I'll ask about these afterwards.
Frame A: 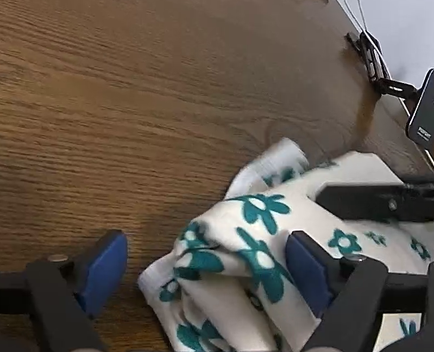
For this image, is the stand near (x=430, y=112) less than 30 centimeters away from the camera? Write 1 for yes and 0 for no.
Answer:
0
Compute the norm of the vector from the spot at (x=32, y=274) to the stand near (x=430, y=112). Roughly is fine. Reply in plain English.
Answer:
Around 46 centimeters, point to point.
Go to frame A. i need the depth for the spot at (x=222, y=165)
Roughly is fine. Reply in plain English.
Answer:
24 centimeters.
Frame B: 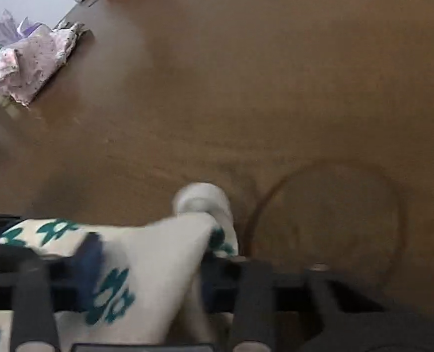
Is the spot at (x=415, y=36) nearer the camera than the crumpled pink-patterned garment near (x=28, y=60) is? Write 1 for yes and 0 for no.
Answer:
1
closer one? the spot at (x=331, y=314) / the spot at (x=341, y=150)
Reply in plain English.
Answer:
The spot at (x=331, y=314).
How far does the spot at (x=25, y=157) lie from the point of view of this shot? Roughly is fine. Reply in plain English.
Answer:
The depth is 45 centimeters.
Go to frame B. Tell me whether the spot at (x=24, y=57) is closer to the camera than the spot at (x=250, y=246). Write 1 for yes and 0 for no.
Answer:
0
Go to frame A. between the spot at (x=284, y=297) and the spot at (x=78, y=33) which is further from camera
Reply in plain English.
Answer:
The farther one is the spot at (x=78, y=33).
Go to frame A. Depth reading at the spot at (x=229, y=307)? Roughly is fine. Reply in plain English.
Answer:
About 14 centimeters from the camera.
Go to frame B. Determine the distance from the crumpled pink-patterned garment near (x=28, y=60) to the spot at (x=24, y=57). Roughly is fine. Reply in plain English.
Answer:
They're about 1 centimeter apart.
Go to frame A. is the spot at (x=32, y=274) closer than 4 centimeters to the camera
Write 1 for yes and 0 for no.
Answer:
0
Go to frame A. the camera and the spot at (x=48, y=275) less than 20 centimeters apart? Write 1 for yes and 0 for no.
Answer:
1
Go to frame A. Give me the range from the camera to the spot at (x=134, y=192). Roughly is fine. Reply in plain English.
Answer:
It's about 19 centimeters away.
